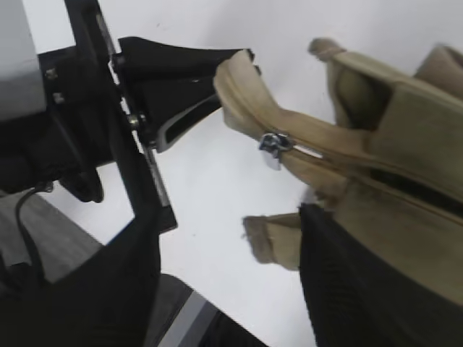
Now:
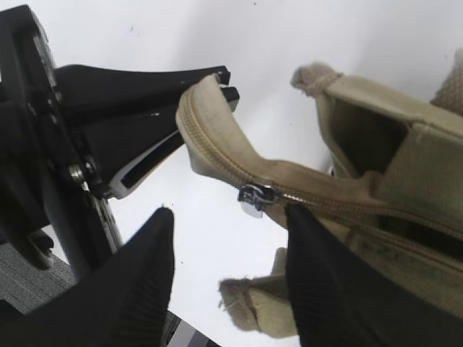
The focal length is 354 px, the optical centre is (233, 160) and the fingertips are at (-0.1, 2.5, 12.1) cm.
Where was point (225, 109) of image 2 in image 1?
[254, 74]
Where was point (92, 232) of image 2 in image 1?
[142, 172]
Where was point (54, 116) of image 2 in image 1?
[116, 74]
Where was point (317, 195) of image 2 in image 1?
[322, 147]
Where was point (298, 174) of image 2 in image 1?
[309, 125]
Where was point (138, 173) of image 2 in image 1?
[178, 129]
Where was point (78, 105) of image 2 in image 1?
[138, 67]
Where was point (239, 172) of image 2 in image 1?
[261, 123]
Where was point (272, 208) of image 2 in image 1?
[287, 159]
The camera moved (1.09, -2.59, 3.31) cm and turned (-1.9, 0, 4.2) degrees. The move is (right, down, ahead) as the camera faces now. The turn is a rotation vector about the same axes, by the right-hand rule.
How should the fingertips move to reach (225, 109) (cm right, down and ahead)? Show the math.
Match in image 1: (254, 74)
Lens distortion: small
Without the rotation = (254, 74) rotated by (1.9, 0, -4.2) degrees = (247, 60)
Shift in y = 60 − 109 = -49 px
Pixels from centre = 60 − 160 = -100 px
Depth = (focal length × move down − pixels from centre × move ahead) ÷ shift = (354 × (-2.59) − (-100) × 3.31) ÷ (-49) = (-916.86 − (-331)) ÷ (-49) = -585.86 ÷ (-49) = 12.0 cm
Right of the camera = (x − centre x) × depth ÷ focal length = (225 − 233) × 12.0 ÷ 354 = -0.3 cm
Down from the camera = (y − centre y) × depth ÷ focal length = (109 − 160) × 12.0 ÷ 354 = -1.7 cm
Offset = (right, down, depth) − fingertips = (-0.3, -1.7, 12.0) − (-0.1, 2.5, 12.1) = (-0.2, -4.2, -0.1) cm
Between the fingers? no
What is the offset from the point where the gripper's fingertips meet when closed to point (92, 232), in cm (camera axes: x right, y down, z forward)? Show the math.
Match in image 1: (142, 172)
Lens distortion: small
Without the rotation = (142, 172) rotated by (1.9, 0, -4.2) degrees = (143, 167)
Shift in y = 167 − 232 = -65 px
Pixels from centre = 167 − 160 = 7 px
Depth = (focal length × move down − pixels from centre × move ahead) ÷ shift = (354 × (-2.59) − 7 × 3.31) ÷ (-65) = (-916.86 − 23.17) ÷ (-65) = -940.03 ÷ (-65) = 14.5 cm
Right of the camera = (x − centre x) × depth ÷ focal length = (92 − 233) × 14.5 ÷ 354 = -5.8 cm
Down from the camera = (y − centre y) × depth ÷ focal length = (232 − 160) × 14.5 ÷ 354 = 2.9 cm
Offset = (right, down, depth) − fingertips = (-5.8, 2.9, 14.5) − (-0.1, 2.5, 12.1) = (-5.7, 0.4, 2.4) cm
Between the fingers? no
